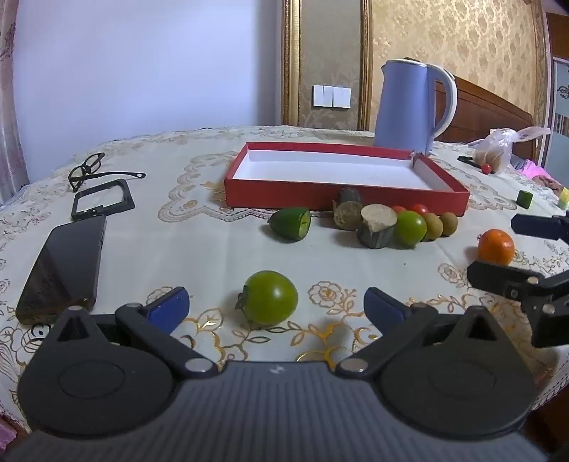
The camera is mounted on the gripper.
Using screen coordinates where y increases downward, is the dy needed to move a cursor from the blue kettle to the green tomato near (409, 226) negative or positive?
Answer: Positive.
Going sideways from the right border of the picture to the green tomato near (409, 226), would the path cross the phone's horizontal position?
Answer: No.
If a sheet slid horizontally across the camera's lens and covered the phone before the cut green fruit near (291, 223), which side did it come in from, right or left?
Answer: Left.
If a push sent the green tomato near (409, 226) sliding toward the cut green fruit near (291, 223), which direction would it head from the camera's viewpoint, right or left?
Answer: Left.
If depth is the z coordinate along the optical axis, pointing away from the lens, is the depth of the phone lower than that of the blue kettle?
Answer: Yes.
